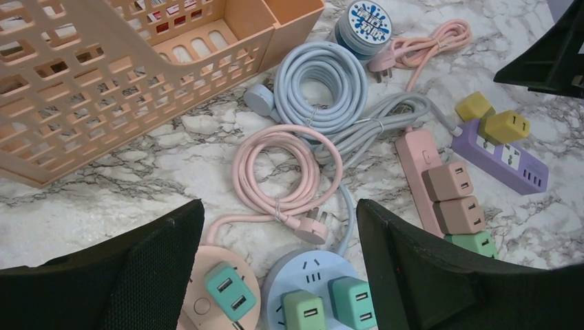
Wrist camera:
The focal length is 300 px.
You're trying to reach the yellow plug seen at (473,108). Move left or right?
I'd say right.
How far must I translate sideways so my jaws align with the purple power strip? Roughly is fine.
About 12 inches to the right.
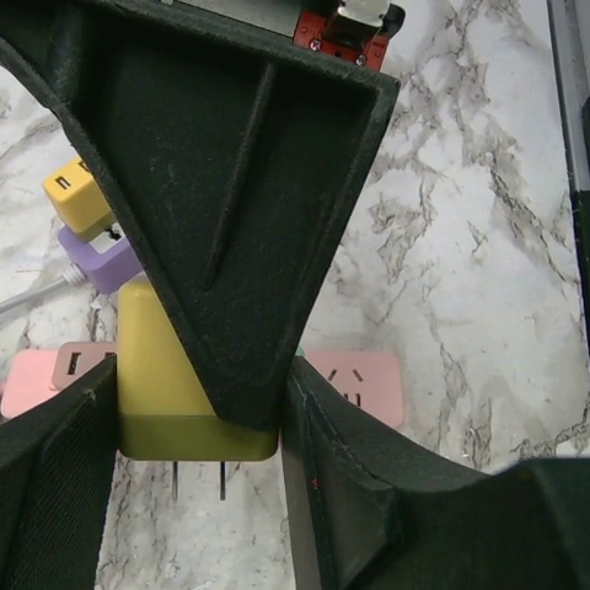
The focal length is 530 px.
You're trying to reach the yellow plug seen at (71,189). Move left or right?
I'd say left.
